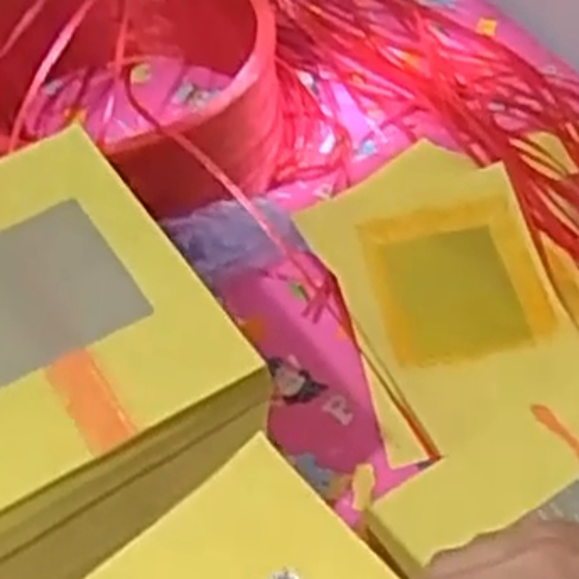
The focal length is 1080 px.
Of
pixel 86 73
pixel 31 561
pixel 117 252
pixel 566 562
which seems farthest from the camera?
pixel 86 73

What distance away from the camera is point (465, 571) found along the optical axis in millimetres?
441

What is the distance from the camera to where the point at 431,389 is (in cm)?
74.3

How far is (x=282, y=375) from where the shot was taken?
0.767 m

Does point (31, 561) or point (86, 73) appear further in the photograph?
point (86, 73)

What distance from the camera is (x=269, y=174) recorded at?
0.876 meters

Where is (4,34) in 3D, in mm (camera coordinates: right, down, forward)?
(-228, -204, 869)

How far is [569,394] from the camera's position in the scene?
0.724 meters

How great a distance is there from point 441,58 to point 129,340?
1.709 feet

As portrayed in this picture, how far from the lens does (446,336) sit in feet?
2.549

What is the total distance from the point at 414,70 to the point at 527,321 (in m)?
0.294

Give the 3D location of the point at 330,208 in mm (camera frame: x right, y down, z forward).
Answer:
(31, -63, 836)

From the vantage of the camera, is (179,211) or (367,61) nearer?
(179,211)

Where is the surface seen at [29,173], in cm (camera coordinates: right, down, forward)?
(-15.1, -6.9, 64.4)

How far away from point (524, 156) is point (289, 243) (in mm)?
220

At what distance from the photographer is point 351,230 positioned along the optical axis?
0.840 metres

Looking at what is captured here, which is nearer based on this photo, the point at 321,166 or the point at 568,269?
the point at 568,269

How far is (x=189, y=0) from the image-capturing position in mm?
951

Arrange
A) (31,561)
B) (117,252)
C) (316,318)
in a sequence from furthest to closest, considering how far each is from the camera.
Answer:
(316,318) > (117,252) > (31,561)

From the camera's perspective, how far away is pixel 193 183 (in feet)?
2.518

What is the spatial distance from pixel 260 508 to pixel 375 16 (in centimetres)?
62.2

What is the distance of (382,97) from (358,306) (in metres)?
0.237

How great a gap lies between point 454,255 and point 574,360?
12.6cm
